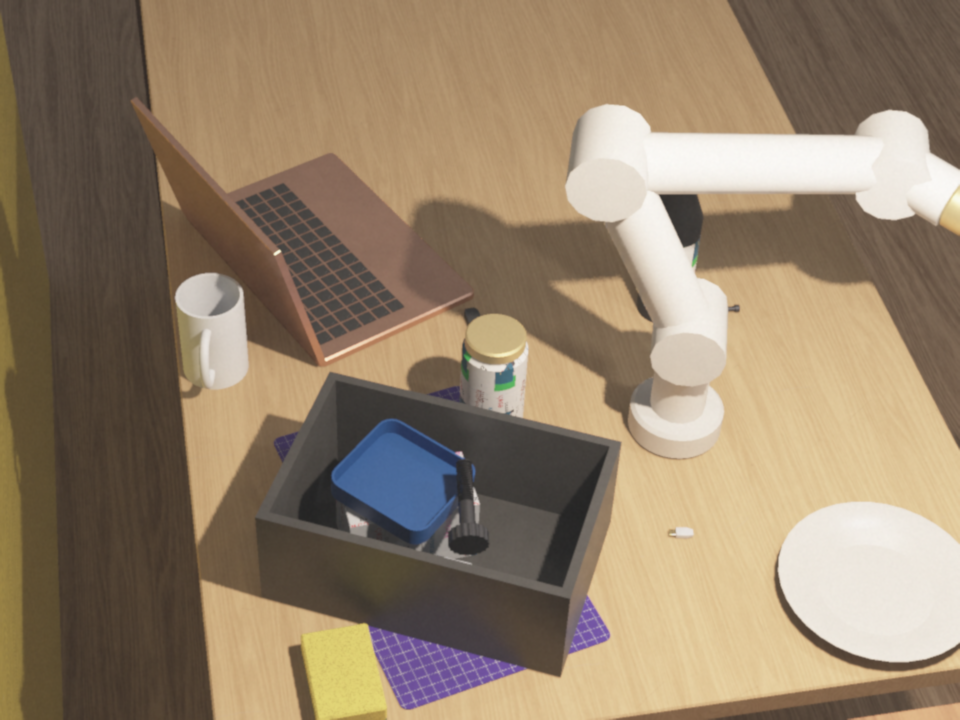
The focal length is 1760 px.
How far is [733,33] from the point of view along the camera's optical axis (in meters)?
2.423

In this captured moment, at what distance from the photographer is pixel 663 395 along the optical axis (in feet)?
5.997

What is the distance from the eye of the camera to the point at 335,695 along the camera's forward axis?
1601mm

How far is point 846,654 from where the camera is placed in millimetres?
1687

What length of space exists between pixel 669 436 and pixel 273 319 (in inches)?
18.59

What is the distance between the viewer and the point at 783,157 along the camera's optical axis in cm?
169.6

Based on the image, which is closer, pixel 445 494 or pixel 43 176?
pixel 445 494

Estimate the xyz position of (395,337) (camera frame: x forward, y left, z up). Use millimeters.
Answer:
(1973, 94, 25)

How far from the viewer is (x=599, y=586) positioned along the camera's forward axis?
173.4cm

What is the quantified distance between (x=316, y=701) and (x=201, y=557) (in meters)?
0.224

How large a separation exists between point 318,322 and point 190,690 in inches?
32.57

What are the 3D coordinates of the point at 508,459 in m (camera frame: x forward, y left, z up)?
(1.758, -0.028, -0.099)

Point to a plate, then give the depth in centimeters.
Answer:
(874,580), 174.7 centimeters

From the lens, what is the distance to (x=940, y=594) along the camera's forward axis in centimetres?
173.5

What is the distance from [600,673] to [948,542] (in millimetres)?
387

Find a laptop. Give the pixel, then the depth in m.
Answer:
(322, 246), 2.058 m

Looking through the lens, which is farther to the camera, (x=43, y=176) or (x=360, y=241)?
(x=43, y=176)

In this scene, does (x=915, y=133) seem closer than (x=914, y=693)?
Yes

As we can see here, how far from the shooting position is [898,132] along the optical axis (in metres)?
1.758
